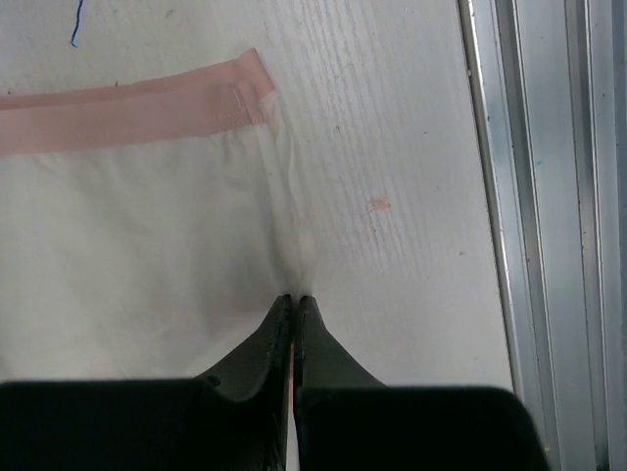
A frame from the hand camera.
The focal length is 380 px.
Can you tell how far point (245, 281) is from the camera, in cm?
Approx. 16.5 centimeters

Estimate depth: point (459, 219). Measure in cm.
Approx. 17.1 centimeters

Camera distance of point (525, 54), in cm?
Approx. 15.4 centimeters

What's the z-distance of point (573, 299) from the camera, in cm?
Approx. 18.6 centimeters

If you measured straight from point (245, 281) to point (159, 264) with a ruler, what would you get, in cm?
Approx. 3.6 centimeters

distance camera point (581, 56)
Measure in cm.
Approx. 15.6 centimeters

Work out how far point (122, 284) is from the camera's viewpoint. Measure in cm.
Approx. 15.8 centimeters

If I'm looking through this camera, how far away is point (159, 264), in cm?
Approx. 15.8 centimeters

